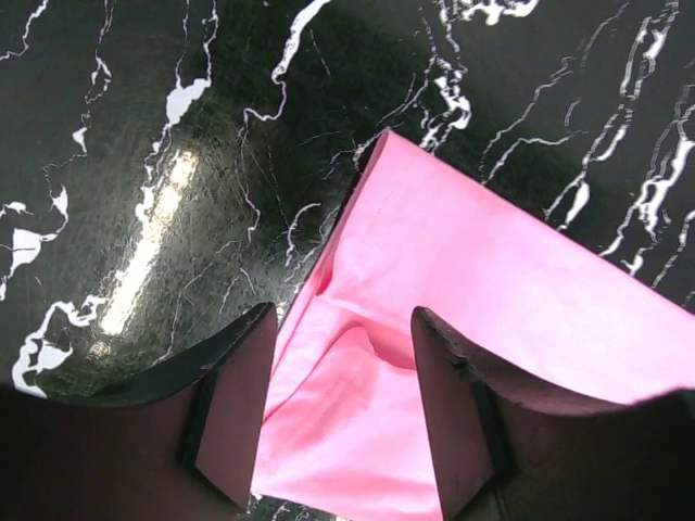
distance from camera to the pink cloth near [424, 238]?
25.2 cm
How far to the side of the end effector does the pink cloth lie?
4.6 cm to the right
